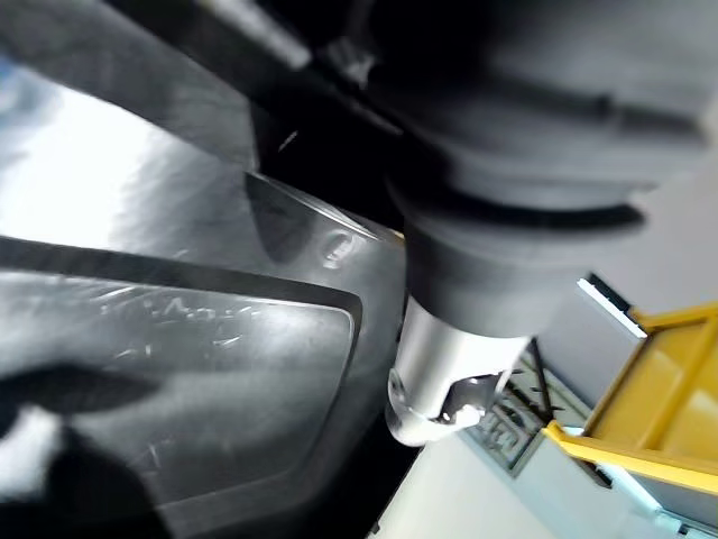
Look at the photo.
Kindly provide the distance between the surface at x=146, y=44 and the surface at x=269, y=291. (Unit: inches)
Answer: 2.9 in
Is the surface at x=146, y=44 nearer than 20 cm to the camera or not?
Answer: Yes
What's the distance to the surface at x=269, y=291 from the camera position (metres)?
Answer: 0.121 m
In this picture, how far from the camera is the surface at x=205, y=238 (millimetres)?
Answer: 103 mm
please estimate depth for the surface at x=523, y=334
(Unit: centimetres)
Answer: 8.0 cm
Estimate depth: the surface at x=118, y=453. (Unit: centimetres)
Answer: 11.4 cm
